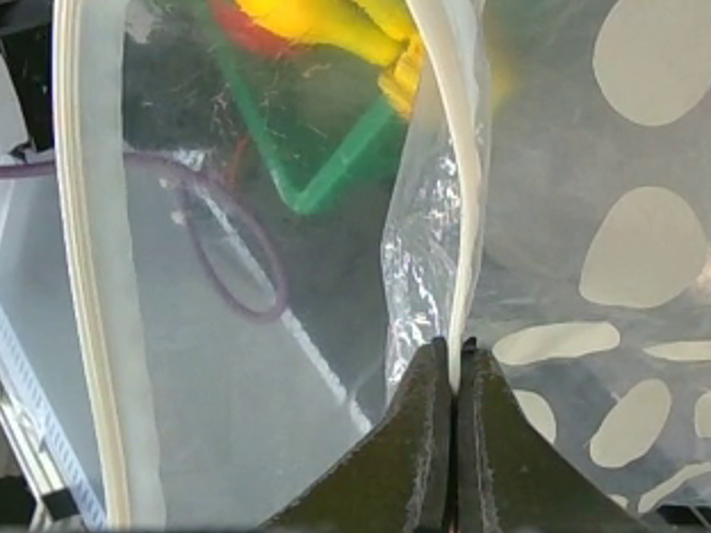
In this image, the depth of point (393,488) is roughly 9 cm.
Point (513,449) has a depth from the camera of 10 cm.
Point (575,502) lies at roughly 8 cm from the camera.
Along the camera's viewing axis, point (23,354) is 90 cm out.
